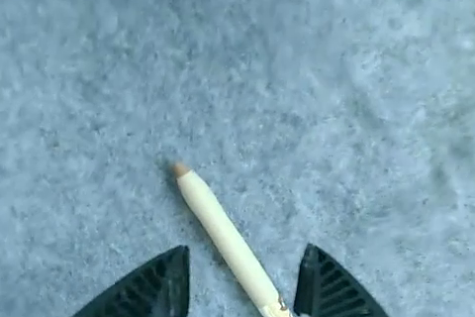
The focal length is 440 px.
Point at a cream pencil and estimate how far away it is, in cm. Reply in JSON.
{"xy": [230, 237], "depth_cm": 17.4}
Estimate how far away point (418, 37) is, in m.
0.17
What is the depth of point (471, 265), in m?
0.18
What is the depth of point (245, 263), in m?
0.17
